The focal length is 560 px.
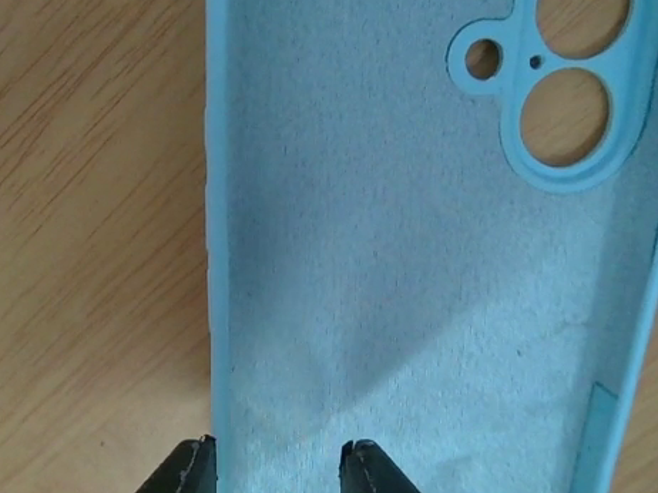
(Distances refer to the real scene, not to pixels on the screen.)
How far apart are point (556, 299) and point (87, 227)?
0.09 m

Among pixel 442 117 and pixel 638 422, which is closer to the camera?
pixel 442 117

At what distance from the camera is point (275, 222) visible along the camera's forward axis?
0.10m

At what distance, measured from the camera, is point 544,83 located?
101mm

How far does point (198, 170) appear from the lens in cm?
9.6

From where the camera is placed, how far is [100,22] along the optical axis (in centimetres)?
8.8

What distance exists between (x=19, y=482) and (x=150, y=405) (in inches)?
1.29

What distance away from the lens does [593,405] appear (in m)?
0.12

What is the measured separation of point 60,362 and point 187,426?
0.090 ft

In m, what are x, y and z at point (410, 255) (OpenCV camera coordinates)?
(0.015, 0.002, 0.104)

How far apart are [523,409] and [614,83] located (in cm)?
6.3

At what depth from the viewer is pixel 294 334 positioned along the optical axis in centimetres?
10.5

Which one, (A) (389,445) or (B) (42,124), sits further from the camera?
(A) (389,445)

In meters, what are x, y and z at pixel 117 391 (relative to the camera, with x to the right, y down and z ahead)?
(-0.041, 0.028, 0.104)

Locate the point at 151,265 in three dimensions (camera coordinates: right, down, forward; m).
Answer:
(-0.032, 0.003, 0.099)

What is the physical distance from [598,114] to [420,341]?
51 mm

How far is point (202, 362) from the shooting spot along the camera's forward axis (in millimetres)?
105

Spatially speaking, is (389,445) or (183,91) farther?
(389,445)

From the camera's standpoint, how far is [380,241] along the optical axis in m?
0.10

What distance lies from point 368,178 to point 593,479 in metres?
0.08

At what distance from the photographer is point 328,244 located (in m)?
0.10
